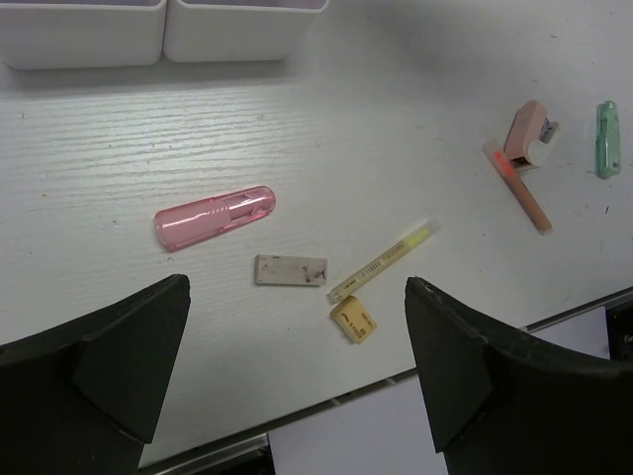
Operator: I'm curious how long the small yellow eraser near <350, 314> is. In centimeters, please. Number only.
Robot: 3.5
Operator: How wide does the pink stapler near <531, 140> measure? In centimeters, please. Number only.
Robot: 4.2
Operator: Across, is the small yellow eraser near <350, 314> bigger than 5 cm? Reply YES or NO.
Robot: NO
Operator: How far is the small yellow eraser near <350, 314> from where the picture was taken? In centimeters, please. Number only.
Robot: 30.5
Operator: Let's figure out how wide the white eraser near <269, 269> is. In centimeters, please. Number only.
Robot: 2.0
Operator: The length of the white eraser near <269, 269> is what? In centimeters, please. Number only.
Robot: 5.4
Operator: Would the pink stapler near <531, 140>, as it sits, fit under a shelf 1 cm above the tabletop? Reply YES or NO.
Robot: NO
